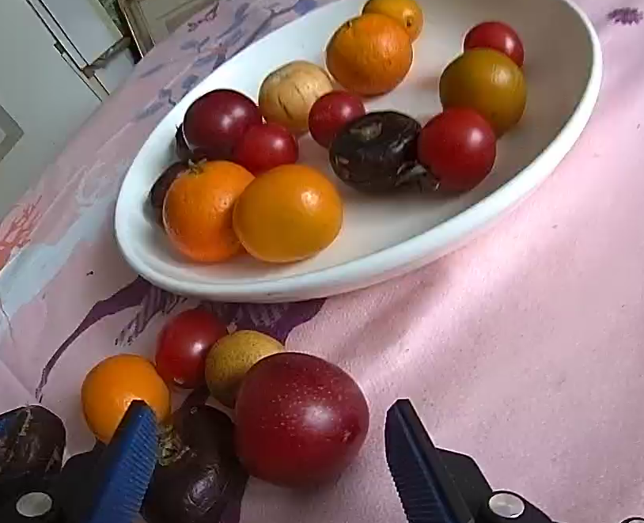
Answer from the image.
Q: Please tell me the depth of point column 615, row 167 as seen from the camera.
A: 0.164 metres
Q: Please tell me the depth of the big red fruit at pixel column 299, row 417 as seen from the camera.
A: 0.118 metres
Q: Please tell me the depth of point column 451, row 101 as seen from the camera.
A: 0.182 metres
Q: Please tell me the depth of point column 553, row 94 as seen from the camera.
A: 0.178 metres
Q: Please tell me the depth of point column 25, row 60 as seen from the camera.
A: 1.166 metres
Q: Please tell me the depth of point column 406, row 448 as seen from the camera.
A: 0.100 metres
